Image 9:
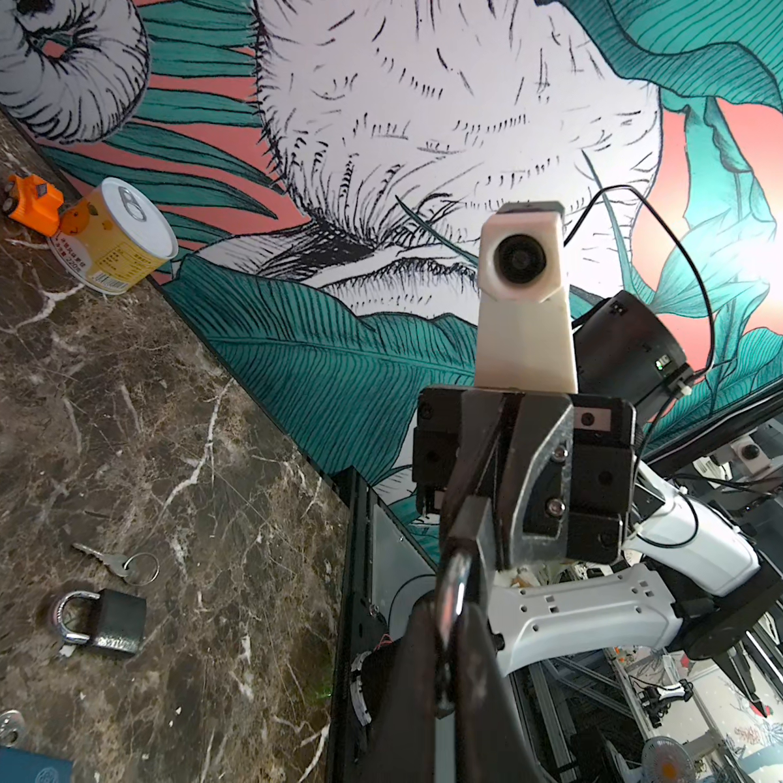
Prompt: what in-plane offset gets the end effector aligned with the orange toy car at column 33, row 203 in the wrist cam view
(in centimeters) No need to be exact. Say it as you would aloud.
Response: Thirty-two centimetres left, five centimetres up.

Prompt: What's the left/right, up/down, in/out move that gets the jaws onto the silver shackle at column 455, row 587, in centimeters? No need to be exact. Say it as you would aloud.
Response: Zero centimetres right, one centimetre up, zero centimetres forward.

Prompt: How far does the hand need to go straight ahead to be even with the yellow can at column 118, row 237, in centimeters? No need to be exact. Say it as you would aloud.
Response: Thirty-two centimetres.

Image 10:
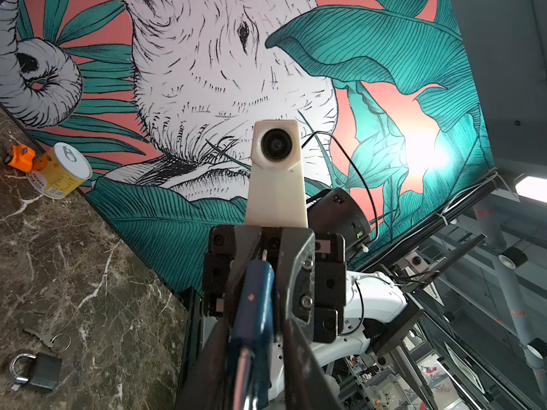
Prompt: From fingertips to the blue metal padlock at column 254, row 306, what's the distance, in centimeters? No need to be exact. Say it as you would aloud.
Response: One centimetre.

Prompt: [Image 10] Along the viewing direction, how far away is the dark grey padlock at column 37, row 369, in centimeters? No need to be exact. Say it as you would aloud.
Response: Twenty-seven centimetres.

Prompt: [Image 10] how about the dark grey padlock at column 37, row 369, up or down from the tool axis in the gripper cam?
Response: Down.

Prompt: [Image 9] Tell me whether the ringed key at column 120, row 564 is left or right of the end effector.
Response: Left.

